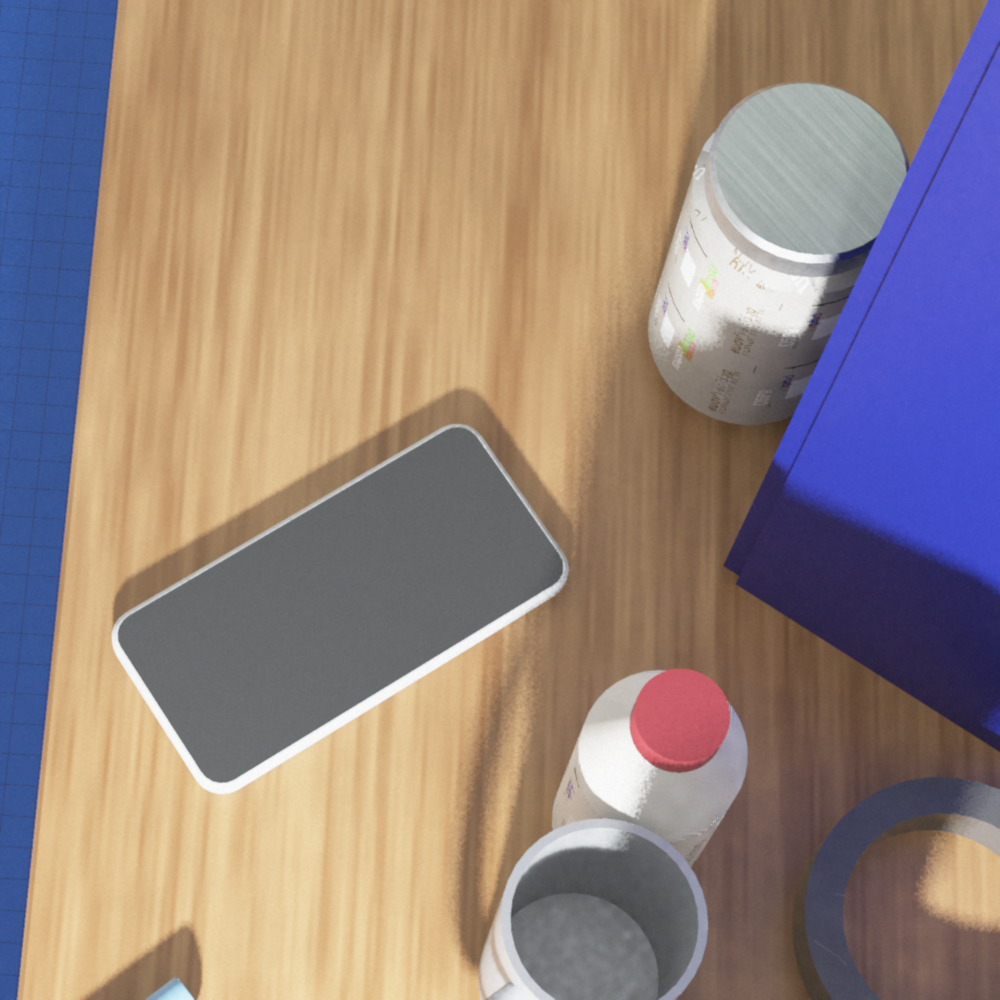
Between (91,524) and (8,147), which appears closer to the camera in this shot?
(91,524)

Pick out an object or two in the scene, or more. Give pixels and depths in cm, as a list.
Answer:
- jar (771, 247): 90.1 cm

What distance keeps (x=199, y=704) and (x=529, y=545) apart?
133 mm

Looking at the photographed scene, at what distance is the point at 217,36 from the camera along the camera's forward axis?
107.2 centimetres

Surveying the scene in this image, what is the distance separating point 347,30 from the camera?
3.534 feet

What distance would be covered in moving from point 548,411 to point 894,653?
0.523 ft

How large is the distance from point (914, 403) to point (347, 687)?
25.7 cm

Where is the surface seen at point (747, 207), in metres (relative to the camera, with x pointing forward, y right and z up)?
(0.904, 0.082, 0.097)

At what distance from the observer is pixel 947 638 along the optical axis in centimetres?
93.8

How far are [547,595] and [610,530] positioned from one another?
38mm

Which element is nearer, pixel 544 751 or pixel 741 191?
pixel 741 191

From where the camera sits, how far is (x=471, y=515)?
100.0 cm

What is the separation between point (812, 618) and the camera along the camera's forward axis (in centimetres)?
99.2

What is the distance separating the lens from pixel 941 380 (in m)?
0.793

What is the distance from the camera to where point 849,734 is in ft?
3.248

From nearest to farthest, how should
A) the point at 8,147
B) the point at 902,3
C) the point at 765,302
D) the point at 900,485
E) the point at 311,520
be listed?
the point at 900,485 < the point at 765,302 < the point at 311,520 < the point at 902,3 < the point at 8,147

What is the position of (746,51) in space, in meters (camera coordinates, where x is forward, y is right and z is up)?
(1.088, 0.098, 0.179)

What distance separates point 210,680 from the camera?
96.9cm
